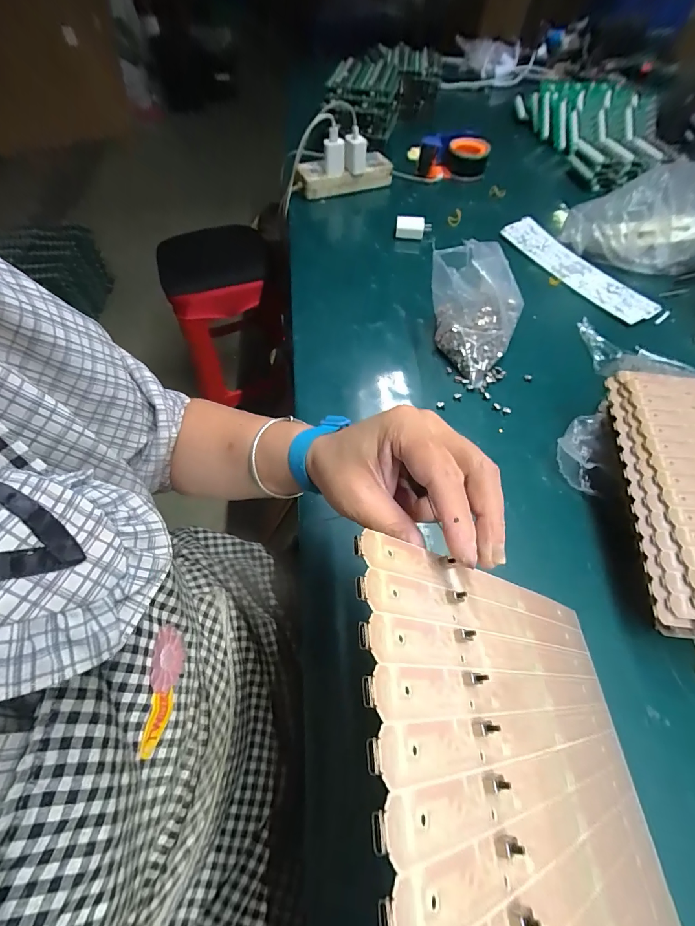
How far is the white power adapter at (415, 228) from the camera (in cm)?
67.4
